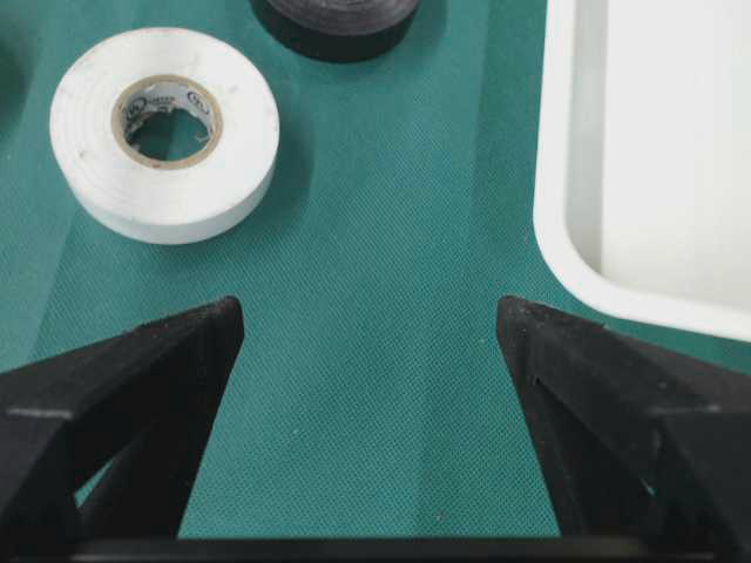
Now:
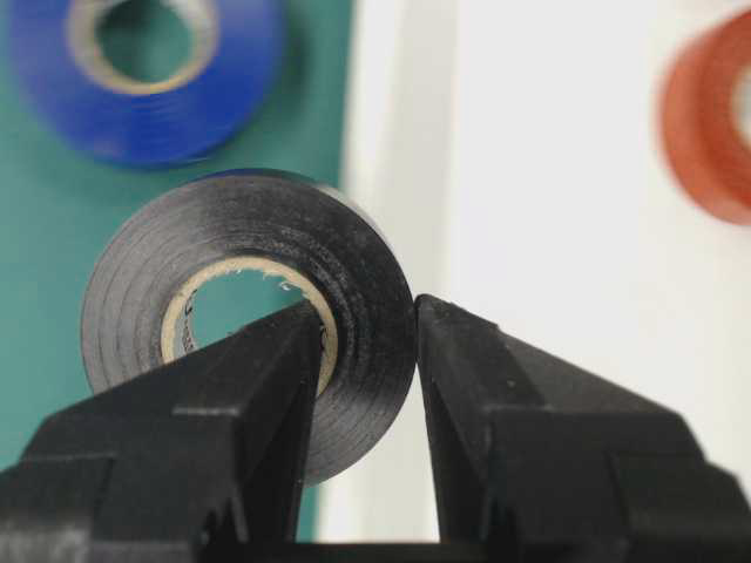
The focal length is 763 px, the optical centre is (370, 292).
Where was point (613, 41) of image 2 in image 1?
out of view
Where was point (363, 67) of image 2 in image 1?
out of view
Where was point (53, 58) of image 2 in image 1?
out of view
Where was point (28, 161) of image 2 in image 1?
out of view
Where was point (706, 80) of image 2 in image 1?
out of view
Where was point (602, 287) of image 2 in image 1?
[731, 28]
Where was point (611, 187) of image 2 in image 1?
out of view
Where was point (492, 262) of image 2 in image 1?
out of view
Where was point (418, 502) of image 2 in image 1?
[590, 143]
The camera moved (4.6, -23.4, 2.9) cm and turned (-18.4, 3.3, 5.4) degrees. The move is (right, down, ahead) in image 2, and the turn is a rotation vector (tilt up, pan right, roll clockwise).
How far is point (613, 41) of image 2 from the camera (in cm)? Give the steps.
Same point in image 1: out of view, so can't triangulate
Depth ≈ 26.5 cm
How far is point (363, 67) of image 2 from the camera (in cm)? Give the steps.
Same point in image 1: out of view, so can't triangulate
Depth ≈ 24.9 cm
